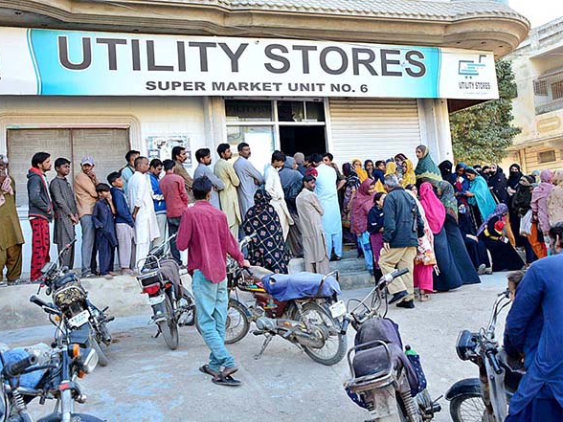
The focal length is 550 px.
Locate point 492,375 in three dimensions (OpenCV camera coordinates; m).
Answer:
(1.19, 0.93, 3.12)

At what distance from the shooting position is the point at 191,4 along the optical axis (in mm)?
9042

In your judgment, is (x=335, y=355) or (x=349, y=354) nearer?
(x=349, y=354)

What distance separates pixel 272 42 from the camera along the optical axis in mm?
10007

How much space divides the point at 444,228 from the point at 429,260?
1.08m

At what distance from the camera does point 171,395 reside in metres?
4.53

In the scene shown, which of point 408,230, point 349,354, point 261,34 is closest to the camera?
point 349,354

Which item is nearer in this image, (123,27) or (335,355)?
(335,355)

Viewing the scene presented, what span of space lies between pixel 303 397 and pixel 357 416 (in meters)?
0.54

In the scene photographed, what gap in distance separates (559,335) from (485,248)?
7406mm

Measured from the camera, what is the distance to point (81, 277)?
7.69 meters

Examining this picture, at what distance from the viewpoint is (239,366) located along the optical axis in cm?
530

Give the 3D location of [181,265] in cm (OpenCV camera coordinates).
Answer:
(-154, 84, 850)

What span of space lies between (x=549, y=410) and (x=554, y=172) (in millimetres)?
7004

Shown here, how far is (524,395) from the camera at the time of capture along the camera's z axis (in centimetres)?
285

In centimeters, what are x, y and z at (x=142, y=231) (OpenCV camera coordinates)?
(-203, 29, 806)

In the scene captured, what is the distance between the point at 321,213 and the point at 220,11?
3.98 m

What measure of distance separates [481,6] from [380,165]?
4.15m

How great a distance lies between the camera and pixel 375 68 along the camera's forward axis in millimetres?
10655

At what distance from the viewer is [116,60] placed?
9.05m

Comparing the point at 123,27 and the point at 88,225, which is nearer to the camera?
the point at 88,225

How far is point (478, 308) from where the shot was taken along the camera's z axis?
6989 millimetres

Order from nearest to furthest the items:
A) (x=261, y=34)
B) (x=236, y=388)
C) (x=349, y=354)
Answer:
(x=349, y=354)
(x=236, y=388)
(x=261, y=34)
